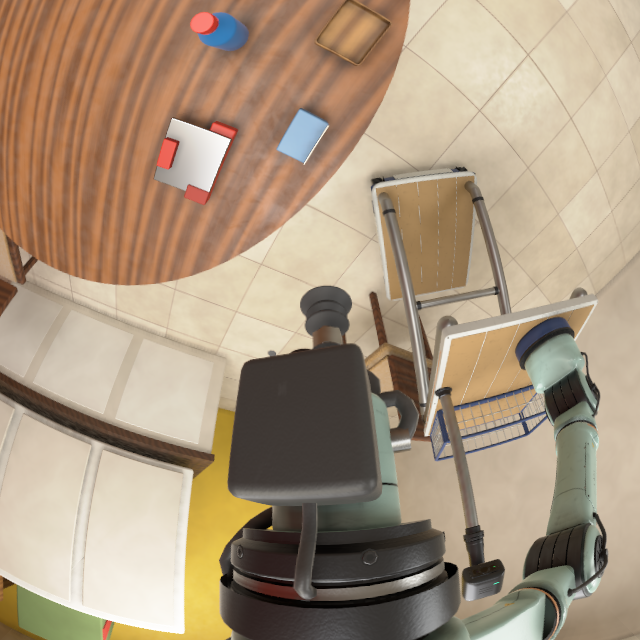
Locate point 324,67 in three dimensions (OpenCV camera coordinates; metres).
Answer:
(0.008, -0.441, 0.356)

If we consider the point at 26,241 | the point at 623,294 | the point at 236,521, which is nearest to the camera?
the point at 26,241

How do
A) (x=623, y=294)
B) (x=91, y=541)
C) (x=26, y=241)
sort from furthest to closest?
(x=623, y=294) > (x=91, y=541) > (x=26, y=241)

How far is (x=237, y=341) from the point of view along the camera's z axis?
210.0 centimetres

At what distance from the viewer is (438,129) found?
3.305 ft

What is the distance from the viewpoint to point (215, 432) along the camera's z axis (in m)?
2.802

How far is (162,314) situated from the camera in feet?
6.083

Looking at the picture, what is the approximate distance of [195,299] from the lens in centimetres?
176.0

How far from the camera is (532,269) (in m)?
1.604

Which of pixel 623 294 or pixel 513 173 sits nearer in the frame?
pixel 513 173

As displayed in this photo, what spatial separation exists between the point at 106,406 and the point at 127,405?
157 mm

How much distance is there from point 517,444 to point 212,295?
117.41 inches

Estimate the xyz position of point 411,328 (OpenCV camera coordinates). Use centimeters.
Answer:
(36.1, 3.4, 107.7)

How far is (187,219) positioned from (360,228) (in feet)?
3.358

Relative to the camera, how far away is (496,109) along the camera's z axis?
884mm

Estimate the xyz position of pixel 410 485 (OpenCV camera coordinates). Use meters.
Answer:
(1.153, 2.109, 3.055)

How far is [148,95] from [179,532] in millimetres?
2089

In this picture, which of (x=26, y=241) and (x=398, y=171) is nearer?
(x=26, y=241)

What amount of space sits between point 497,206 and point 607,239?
1270mm

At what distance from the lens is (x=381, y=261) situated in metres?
1.465

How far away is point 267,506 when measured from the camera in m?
2.555

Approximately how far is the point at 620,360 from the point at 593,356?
0.289m

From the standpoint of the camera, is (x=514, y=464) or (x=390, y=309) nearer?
(x=390, y=309)
